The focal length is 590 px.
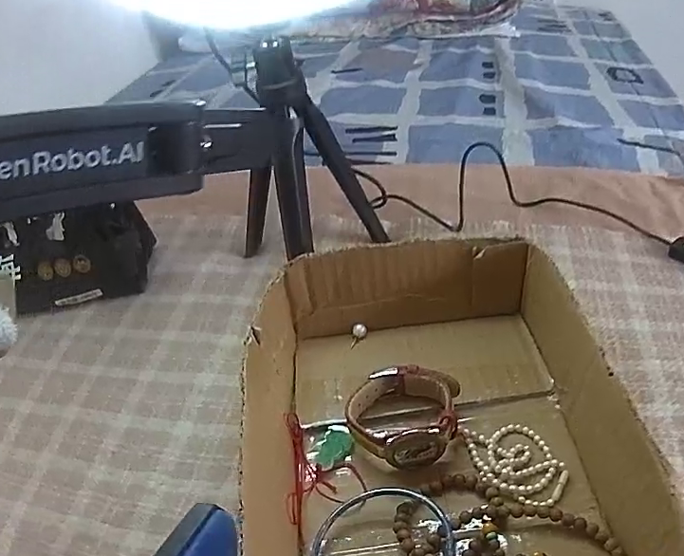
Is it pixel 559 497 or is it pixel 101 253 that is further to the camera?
pixel 101 253

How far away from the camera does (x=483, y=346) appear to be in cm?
36.3

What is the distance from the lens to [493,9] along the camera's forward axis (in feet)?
3.326

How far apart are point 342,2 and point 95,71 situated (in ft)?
2.817

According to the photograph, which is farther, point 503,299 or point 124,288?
point 124,288

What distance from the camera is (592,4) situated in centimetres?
135.8

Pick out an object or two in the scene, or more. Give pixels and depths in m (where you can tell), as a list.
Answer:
- single pearl pin (359, 331): 0.385 m
- plaid blanket (98, 443): 0.346 m
- cardboard box (610, 386): 0.258 m
- white pearl strand (520, 467)
- wristwatch (406, 429)

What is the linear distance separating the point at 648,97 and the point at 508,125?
28.5 cm

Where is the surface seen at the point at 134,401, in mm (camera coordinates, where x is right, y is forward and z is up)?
(-143, 372, -79)

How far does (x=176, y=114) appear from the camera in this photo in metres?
0.112

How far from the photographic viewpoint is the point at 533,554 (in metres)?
0.237

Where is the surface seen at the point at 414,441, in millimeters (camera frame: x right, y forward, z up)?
(35, 286, -83)

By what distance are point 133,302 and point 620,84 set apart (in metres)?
0.784

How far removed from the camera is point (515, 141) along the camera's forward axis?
647mm

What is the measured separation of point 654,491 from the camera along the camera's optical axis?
0.212m

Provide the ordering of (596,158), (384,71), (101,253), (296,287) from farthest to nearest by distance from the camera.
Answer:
(384,71)
(596,158)
(101,253)
(296,287)

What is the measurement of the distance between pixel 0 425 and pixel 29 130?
364 millimetres

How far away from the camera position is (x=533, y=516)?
0.253m
